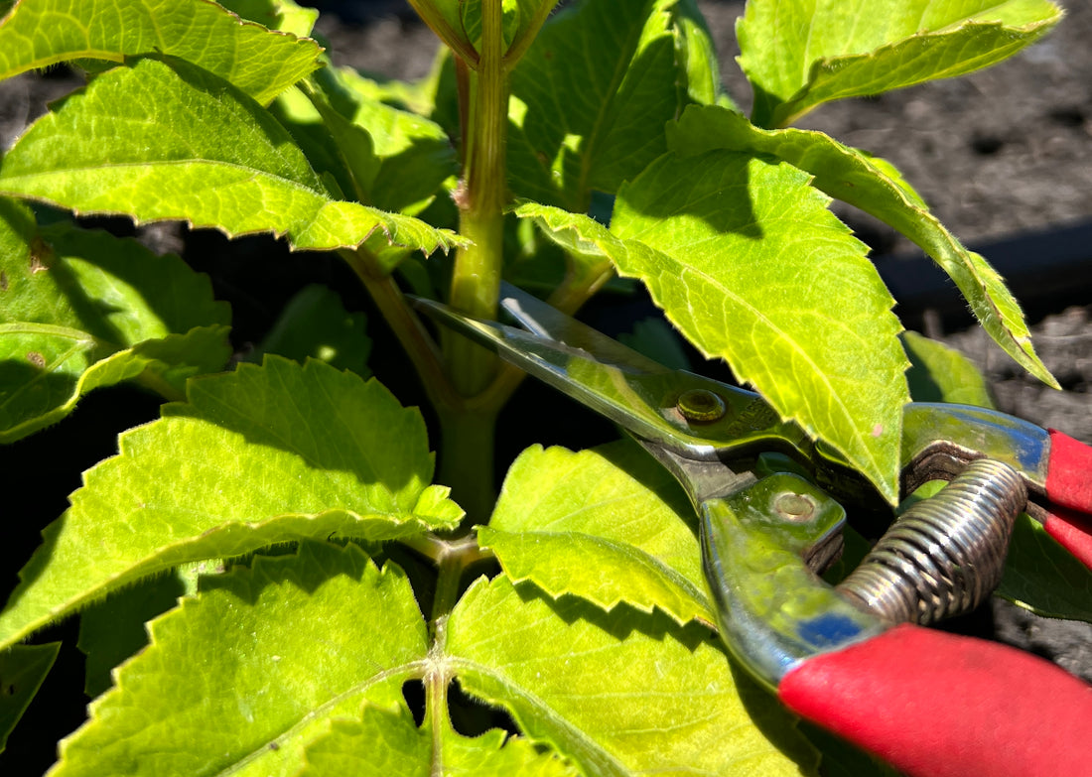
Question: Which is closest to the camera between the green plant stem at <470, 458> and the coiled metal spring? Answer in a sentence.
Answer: Weighing the green plant stem at <470, 458> against the coiled metal spring for camera distance, the nearer is the coiled metal spring.

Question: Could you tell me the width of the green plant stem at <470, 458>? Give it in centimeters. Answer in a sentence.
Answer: The estimated width of the green plant stem at <470, 458> is 1 centimetre.

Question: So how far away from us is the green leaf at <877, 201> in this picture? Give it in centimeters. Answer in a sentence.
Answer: Along the camera's viewing axis, the green leaf at <877, 201> is 27 centimetres out.

